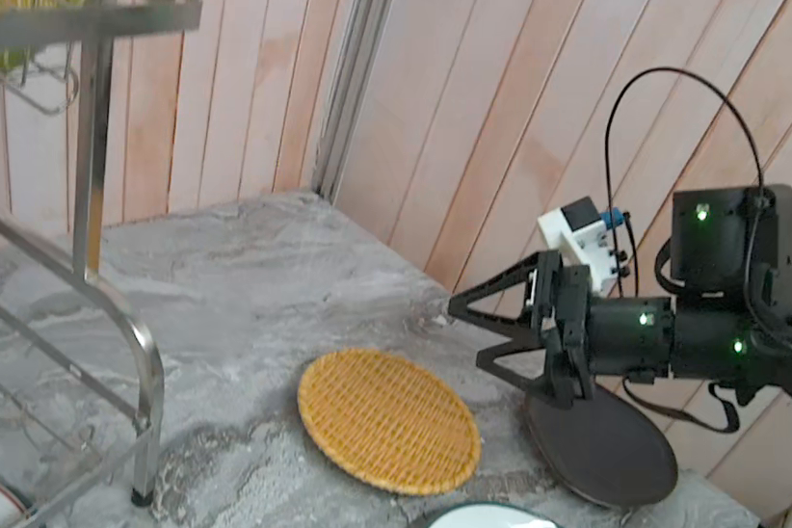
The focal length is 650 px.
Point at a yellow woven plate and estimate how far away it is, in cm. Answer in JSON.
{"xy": [390, 423], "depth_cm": 60.6}
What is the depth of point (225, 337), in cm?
65.1
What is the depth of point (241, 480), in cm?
52.1
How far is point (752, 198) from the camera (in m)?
0.41
